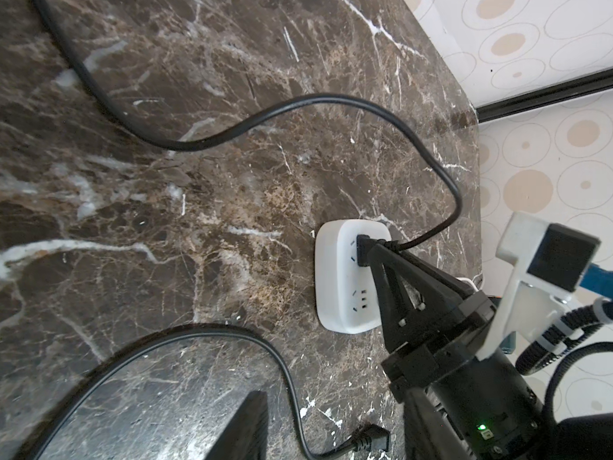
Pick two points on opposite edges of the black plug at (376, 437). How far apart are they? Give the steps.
Real size ≈ 3.6 cm
Edge pixels: (355, 437), (389, 438)
Apparent size = √((389 − 355)² + (438 − 437)²) = 34 px
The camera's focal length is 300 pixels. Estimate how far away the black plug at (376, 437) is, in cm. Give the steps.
Depth = focal length × real size ÷ apparent size = 300 × 3.6 ÷ 34 = 31.8 cm
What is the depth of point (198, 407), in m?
0.18
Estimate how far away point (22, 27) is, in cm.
13.1
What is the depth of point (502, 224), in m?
0.77
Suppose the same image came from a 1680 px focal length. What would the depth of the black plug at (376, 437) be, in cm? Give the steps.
Depth = focal length × real size ÷ apparent size = 1680 × 3.6 ÷ 34 = 177.9 cm
